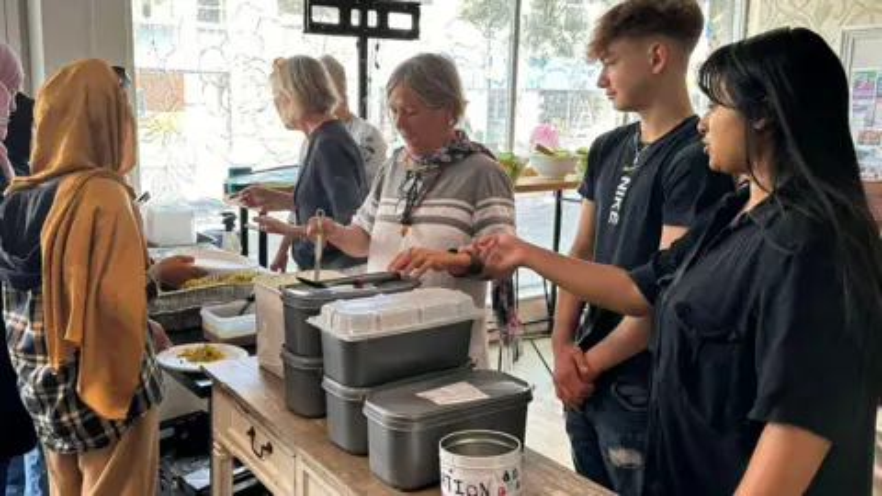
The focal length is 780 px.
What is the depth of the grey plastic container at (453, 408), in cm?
110.4
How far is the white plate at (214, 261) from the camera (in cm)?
258.8
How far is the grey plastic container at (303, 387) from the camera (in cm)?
133.0
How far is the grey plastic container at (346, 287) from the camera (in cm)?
131.1
